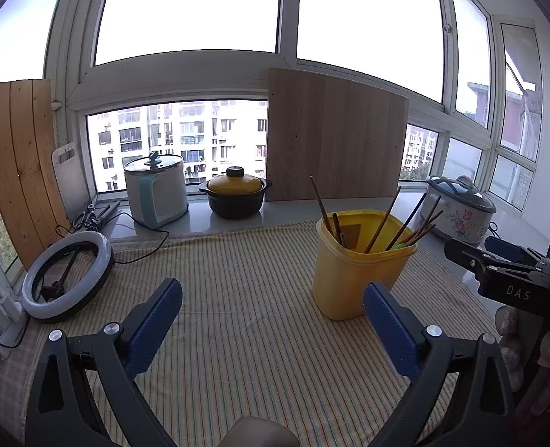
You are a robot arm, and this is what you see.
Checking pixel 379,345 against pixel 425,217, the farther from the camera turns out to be pixel 425,217.
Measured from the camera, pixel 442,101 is 851 mm away.
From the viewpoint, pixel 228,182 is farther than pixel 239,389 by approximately 349 mm.
